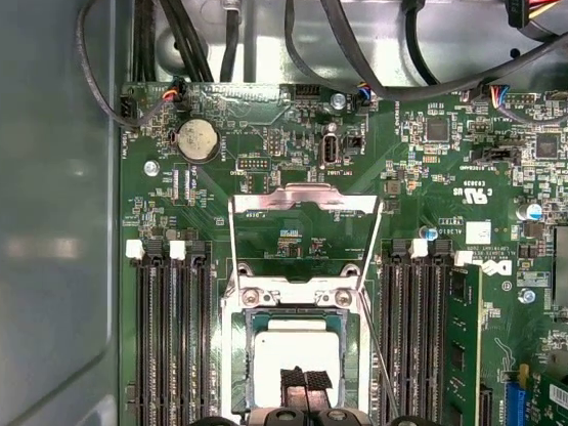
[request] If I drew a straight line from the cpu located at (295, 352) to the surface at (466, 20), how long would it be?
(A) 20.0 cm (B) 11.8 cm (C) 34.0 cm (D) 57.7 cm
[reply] A
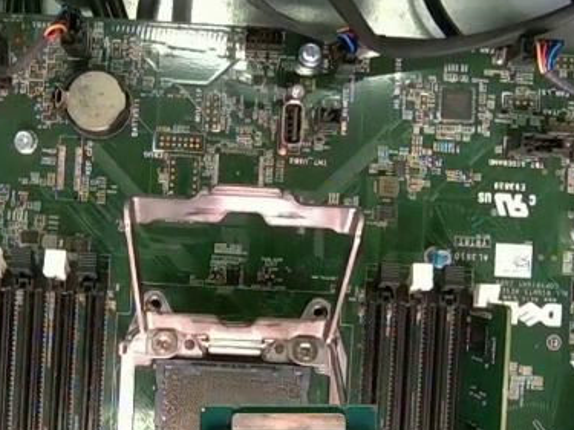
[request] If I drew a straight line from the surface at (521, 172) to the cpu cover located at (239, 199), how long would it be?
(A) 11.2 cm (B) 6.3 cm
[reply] A
